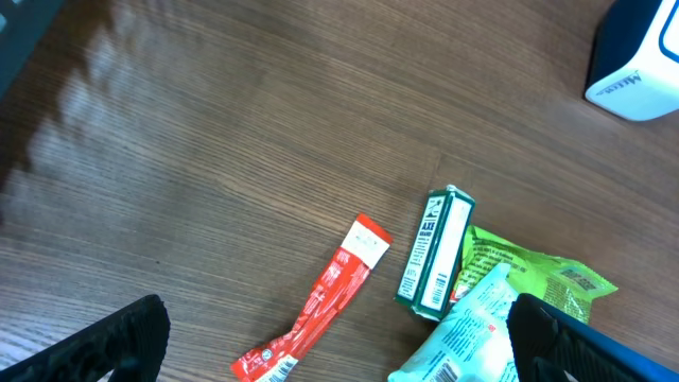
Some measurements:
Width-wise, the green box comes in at 0.04 m.
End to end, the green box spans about 0.10 m.
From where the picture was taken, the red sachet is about 0.24 m away.
